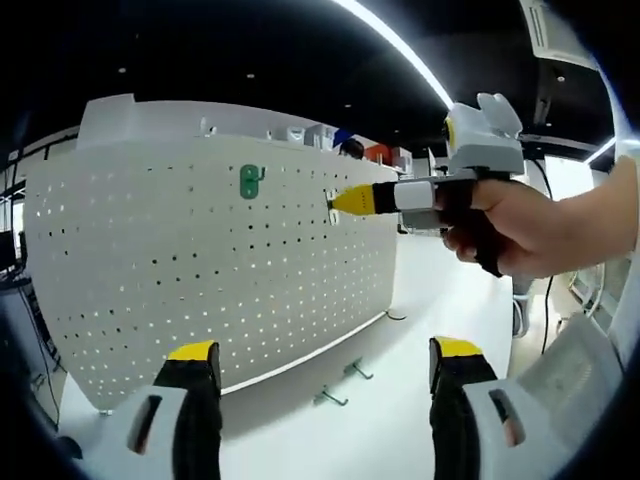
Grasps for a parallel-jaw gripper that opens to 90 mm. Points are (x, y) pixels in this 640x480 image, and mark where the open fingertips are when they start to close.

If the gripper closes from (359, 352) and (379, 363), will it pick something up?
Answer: No

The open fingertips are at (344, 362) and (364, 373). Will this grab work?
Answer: Yes

